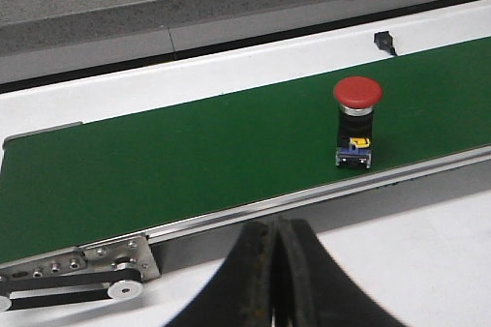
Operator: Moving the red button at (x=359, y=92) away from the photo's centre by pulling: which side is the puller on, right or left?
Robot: right
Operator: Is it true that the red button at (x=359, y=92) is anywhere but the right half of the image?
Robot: no
